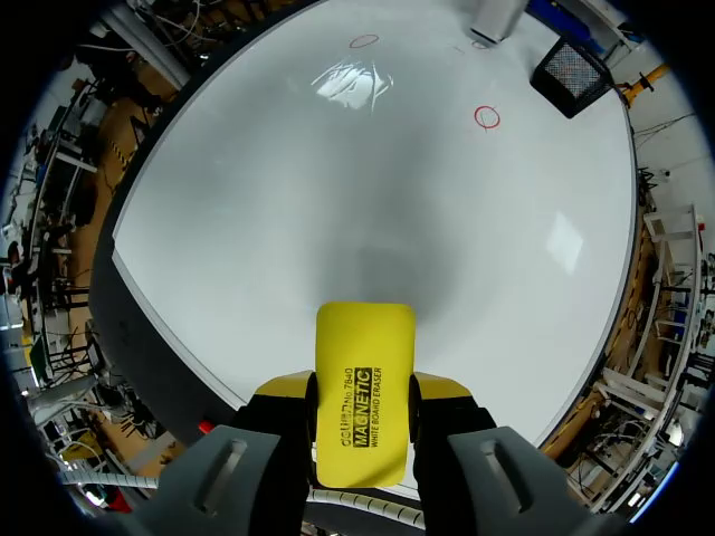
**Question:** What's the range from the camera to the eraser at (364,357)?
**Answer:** 9.7 cm.

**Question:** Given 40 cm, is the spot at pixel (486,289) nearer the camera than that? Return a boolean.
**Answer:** True

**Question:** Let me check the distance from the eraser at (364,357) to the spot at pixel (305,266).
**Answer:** 9.3 cm.

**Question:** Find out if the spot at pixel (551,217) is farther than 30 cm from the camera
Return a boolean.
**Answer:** False

